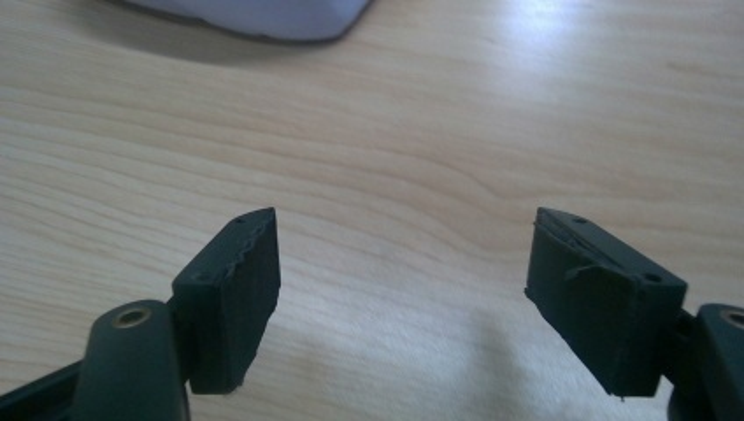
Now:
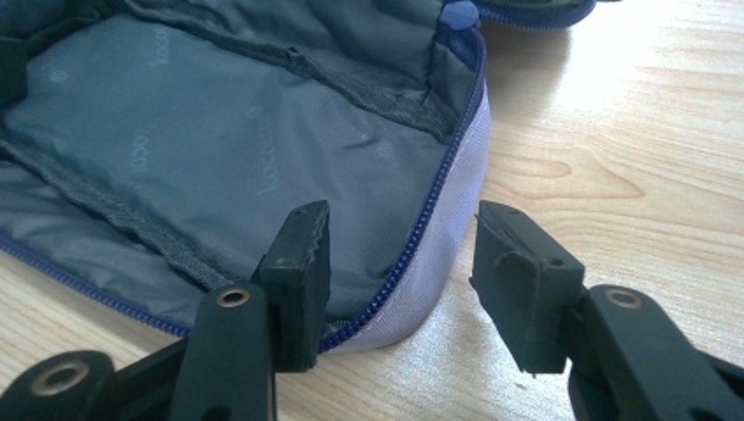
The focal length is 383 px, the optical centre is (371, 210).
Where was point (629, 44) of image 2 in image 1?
out of view
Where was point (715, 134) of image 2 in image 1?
out of view
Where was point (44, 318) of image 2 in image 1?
[127, 56]
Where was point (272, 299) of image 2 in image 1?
on the gripper
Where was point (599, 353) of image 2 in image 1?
on the gripper
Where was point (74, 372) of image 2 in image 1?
on the gripper
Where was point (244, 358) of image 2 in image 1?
on the gripper
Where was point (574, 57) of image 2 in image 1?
out of view
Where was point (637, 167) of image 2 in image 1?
out of view
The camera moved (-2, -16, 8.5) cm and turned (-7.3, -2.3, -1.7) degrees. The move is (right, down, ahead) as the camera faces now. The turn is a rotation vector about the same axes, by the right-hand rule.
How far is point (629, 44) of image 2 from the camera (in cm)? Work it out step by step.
In image 1: out of view, so can't triangulate
Depth ≈ 17.3 cm
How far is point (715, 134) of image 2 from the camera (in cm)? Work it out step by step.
In image 1: out of view, so can't triangulate
Depth ≈ 14.7 cm
